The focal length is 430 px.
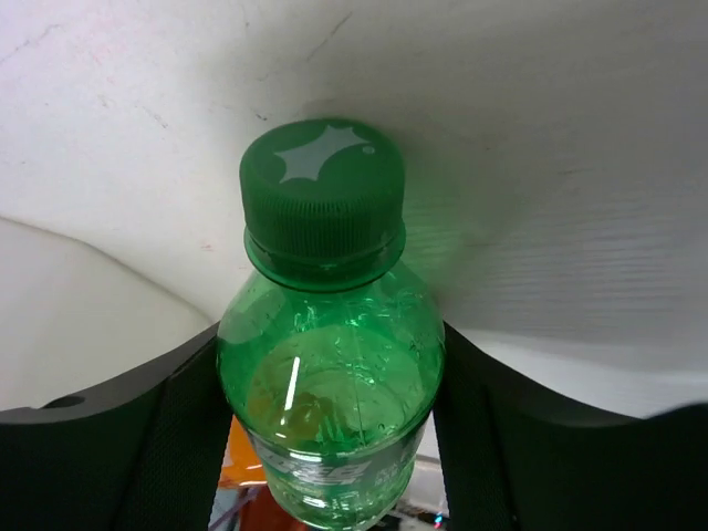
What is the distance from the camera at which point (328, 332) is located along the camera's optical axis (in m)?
0.09

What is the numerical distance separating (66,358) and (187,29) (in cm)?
14.9

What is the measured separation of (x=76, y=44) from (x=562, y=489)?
4.60 inches

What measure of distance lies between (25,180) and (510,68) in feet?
0.52

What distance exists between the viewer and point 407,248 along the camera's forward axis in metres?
0.12

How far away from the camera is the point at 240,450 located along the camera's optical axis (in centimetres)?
29.8

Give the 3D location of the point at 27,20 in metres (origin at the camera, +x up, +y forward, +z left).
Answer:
(0.050, 0.086, 0.065)

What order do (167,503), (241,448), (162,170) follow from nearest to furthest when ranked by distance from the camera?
(167,503) < (162,170) < (241,448)

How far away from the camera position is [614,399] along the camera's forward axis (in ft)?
0.55

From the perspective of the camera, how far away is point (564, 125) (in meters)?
0.07

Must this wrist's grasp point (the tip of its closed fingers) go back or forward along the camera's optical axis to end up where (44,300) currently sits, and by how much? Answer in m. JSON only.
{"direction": "forward", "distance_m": 0.025}

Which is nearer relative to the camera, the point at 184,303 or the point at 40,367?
the point at 40,367

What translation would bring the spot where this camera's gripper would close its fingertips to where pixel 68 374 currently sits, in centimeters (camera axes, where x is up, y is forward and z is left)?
(-2.4, 2.1, 10.7)

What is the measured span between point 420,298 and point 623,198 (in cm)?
4.9

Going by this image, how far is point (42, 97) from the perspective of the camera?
105 millimetres

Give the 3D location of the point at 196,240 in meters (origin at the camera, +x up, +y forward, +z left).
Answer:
(0.011, 0.149, 0.055)

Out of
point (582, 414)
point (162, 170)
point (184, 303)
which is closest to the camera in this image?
point (582, 414)

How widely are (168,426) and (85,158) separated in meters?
0.08

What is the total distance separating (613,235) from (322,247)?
62mm

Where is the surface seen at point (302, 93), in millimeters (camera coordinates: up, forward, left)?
(34, 82, 10)

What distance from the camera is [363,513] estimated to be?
13.2 cm

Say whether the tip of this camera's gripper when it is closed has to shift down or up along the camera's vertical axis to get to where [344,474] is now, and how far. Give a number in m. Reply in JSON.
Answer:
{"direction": "down", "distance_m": 0.032}

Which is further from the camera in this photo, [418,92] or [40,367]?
[40,367]

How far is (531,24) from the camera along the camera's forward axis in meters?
0.06

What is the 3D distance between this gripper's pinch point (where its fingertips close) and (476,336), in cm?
5.0

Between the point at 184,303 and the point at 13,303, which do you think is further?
the point at 184,303

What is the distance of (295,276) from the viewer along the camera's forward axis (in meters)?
0.08
